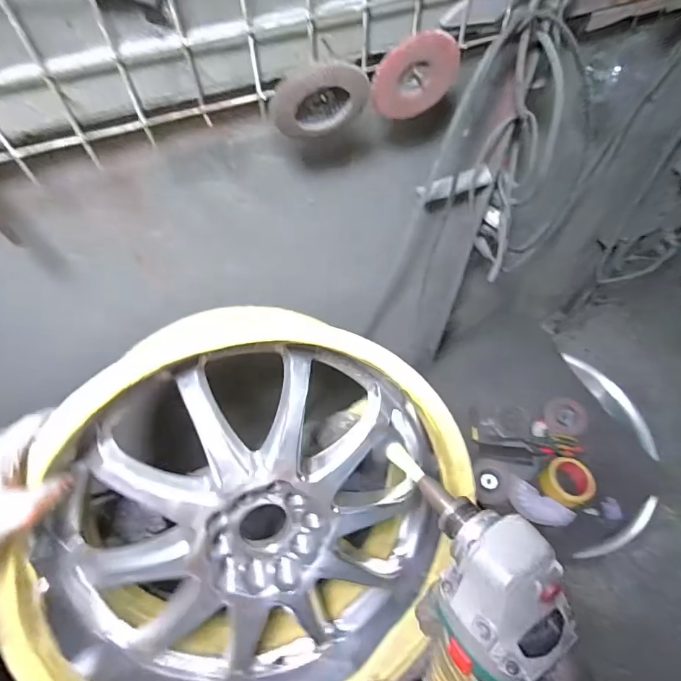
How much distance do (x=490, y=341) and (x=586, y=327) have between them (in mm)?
671

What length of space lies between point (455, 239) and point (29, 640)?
2.444 feet

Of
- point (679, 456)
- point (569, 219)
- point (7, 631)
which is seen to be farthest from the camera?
point (679, 456)

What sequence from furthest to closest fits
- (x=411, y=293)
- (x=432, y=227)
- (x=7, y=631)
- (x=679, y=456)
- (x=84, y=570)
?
(x=679, y=456) → (x=411, y=293) → (x=432, y=227) → (x=84, y=570) → (x=7, y=631)

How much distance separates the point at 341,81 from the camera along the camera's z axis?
0.383 metres

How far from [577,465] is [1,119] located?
39.83 inches

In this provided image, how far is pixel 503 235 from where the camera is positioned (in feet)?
2.270

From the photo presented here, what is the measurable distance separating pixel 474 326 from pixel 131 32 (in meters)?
0.914

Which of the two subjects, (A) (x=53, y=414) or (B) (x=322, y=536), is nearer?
(A) (x=53, y=414)

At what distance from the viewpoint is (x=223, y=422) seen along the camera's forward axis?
1.461 feet

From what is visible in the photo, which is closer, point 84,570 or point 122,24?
point 122,24

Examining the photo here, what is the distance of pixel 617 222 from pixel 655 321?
808mm

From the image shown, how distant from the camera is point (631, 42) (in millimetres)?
627

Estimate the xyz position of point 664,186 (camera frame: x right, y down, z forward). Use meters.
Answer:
(0.701, -0.333, 0.912)

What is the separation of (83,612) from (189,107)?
52.9cm

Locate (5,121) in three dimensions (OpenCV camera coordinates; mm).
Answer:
(-263, -171, 340)

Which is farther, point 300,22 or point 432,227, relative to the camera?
point 432,227

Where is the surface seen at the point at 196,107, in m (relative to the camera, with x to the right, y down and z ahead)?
(-0.129, -0.208, 0.386)

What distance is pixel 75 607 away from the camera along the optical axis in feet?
1.512

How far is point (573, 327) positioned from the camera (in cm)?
151.5

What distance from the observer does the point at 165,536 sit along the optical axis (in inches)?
17.62

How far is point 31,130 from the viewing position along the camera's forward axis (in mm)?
354

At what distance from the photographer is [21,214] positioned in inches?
17.33
